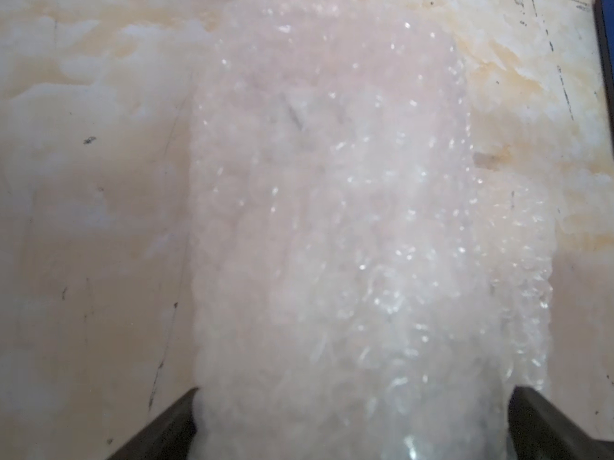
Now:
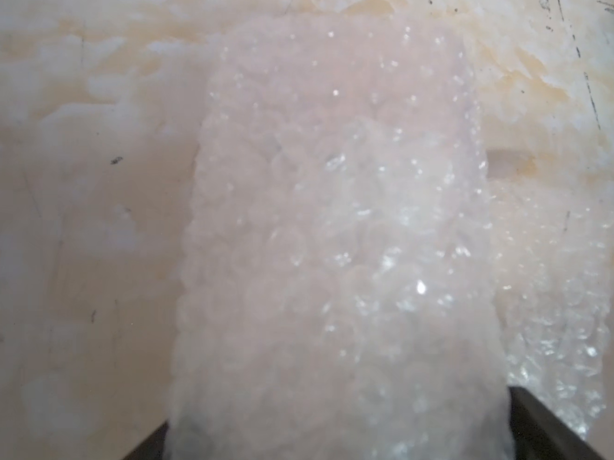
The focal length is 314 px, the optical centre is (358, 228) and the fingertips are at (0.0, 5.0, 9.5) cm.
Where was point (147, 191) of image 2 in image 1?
[120, 170]
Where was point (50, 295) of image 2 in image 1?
[19, 272]
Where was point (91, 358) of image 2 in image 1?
[62, 335]
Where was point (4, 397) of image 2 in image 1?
out of view
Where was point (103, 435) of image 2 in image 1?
[75, 413]
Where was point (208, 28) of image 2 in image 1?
[185, 13]
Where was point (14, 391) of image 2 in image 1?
out of view
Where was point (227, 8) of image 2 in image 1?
out of view
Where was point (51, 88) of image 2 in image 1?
[23, 68]
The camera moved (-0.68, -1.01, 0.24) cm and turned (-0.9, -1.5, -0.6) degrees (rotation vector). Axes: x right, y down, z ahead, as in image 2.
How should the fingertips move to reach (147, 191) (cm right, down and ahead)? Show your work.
Match in image 1: (120, 170)
Lens distortion: small
With the camera's turn undone = (120, 170) rotated by (0.9, 1.5, 0.6) degrees = (133, 164)
Disparity in y = 164 - 191 = -27 px
Pixels from centre = 164 - 228 = -64 px
Depth = (focal length × move down - pixels from centre × move ahead) / disparity = (314 × (-1.01) - (-64) × 0.24) / (-27) = (-317.14 - (-15.36)) / (-27) = -301.78 / (-27) = 11.2 cm
Right of the camera = (x - centre x) × depth / focal length = (147 - 358) × 11.2 / 314 = -7.5 cm
Down from the camera = (y - centre y) × depth / focal length = (191 - 228) × 11.2 / 314 = -1.3 cm
From the fingertips = (right, down, depth) - fingertips = (-7.5, -1.3, 11.2) - (0.0, 5.0, 9.5) = (-7.5, -6.3, 1.7) cm
Between the fingers? no
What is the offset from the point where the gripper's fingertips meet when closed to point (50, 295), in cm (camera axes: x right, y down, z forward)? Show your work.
Match in image 1: (19, 272)
Lens distortion: small
With the camera's turn undone = (19, 272) rotated by (0.9, 1.5, 0.6) degrees = (37, 262)
Disparity in y = 262 - 295 = -33 px
Pixels from centre = 262 - 228 = 34 px
Depth = (focal length × move down - pixels from centre × move ahead) / disparity = (314 × (-1.01) - 34 × 0.24) / (-33) = (-317.14 - 8.16) / (-33) = -325.3 / (-33) = 9.9 cm
Right of the camera = (x - centre x) × depth / focal length = (50 - 358) × 9.9 / 314 = -9.7 cm
Down from the camera = (y - centre y) × depth / focal length = (295 - 228) × 9.9 / 314 = 2.1 cm
From the fingertips = (right, down, depth) - fingertips = (-9.7, 2.1, 9.9) - (0.0, 5.0, 9.5) = (-9.7, -2.9, 0.4) cm
Between the fingers? no
